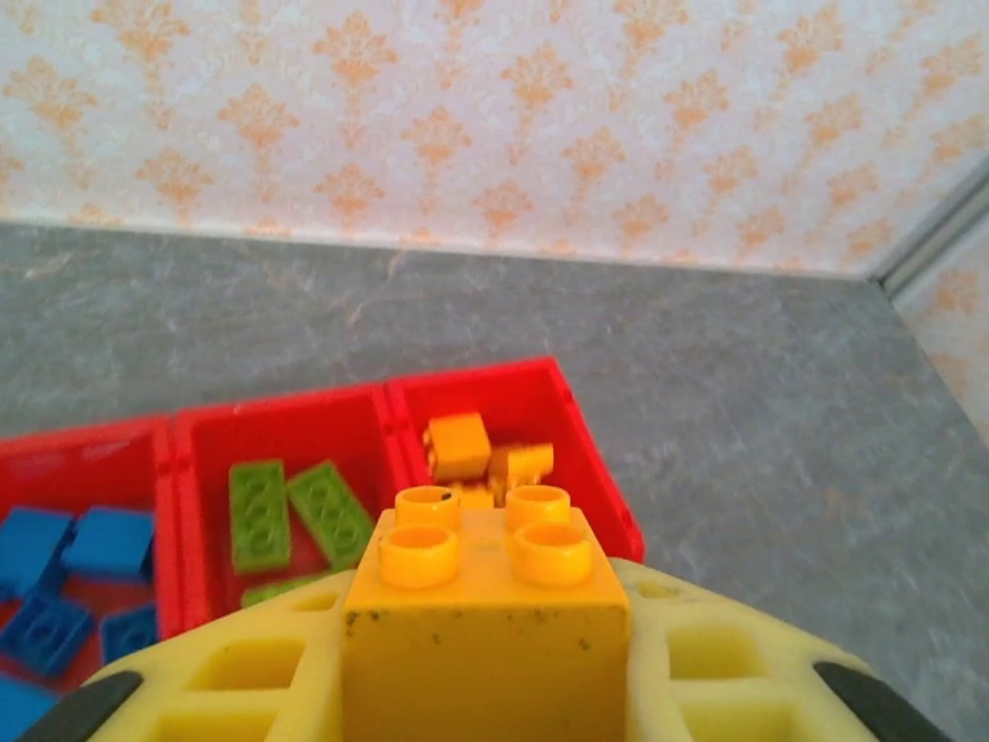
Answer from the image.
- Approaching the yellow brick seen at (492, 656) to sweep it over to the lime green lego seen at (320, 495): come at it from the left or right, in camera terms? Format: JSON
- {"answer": "right"}
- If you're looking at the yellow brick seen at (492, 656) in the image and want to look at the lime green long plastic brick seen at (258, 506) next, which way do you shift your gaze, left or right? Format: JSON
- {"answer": "left"}
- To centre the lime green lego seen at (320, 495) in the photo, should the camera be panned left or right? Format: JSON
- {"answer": "left"}
